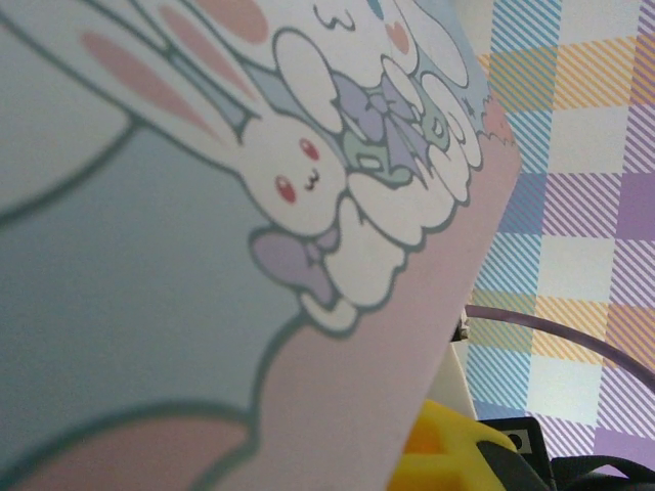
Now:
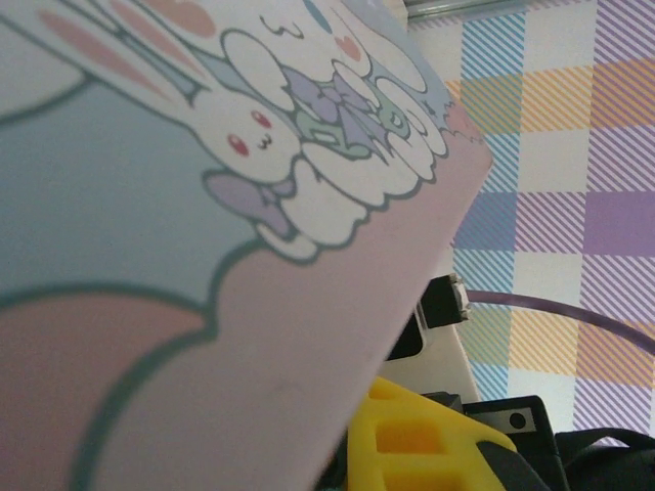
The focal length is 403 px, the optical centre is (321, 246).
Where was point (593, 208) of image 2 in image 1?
[628, 190]
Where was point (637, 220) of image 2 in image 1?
out of view
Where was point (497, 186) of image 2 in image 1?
[527, 167]
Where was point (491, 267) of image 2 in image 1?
[517, 251]
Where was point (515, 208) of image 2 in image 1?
[544, 189]
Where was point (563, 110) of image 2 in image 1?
[600, 86]
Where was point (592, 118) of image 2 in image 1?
[632, 93]
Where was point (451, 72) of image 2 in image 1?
[481, 45]
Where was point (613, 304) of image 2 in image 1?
[646, 291]
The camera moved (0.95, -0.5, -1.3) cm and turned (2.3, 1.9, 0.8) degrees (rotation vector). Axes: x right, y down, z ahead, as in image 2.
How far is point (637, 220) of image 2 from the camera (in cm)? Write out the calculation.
In image 1: out of view, so can't triangulate
Estimated depth ≈ 53.8 cm
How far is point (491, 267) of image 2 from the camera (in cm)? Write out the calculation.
In image 1: (517, 251)
Lens distortion: small
Corrected for the turn = (517, 251) rotated by (-2.3, -1.9, -0.8) degrees = (501, 264)
Disparity in x = 501 - 491 = 10 px
Pixels from centre = 501 - 321 = 180 px
Depth = (focal length × move right - pixels from centre × move ahead) / disparity = (403 × 0.95 - 180 × (-1.3)) / 10 = (382.85 - (-234)) / 10 = 616.85 / 10 = 61.7 cm
